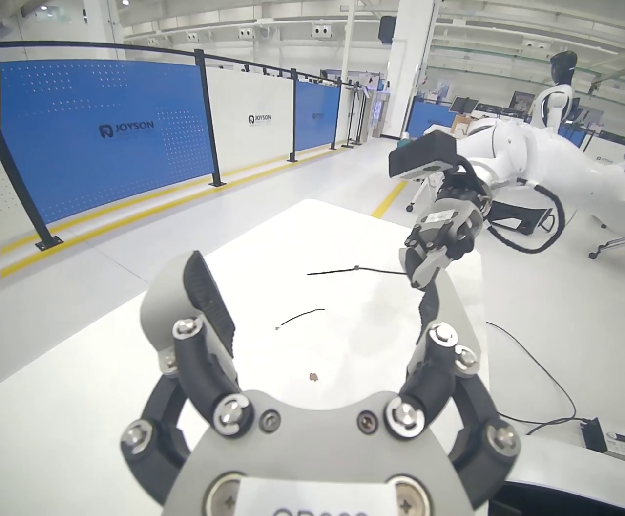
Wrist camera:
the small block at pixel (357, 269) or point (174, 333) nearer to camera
Point (174, 333) is the nearer one.
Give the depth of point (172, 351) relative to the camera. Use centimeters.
That's 8.1 centimeters.
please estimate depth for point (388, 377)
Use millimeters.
Looks like 345 millimeters.
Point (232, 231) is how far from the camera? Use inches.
It's 71.3 inches away.
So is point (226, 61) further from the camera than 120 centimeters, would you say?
Yes.
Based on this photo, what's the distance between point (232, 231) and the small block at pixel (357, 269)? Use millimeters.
I'd say 1489 millimeters.
